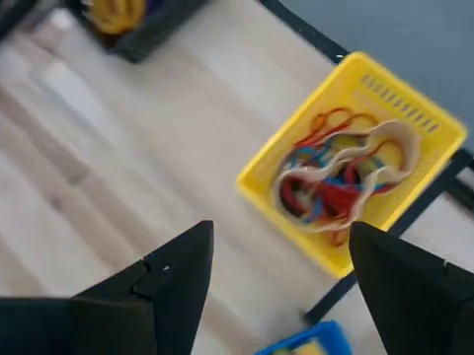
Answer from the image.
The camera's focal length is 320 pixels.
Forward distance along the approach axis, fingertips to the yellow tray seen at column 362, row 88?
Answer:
Estimated 0.194 meters.
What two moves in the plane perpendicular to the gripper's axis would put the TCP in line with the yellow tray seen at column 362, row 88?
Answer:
The gripper should go 0.086 meters right and 0.032 meters up.
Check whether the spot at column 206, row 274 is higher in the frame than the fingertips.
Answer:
No.
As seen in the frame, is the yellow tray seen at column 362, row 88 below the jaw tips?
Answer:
No.
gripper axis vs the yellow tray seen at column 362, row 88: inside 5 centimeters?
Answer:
No
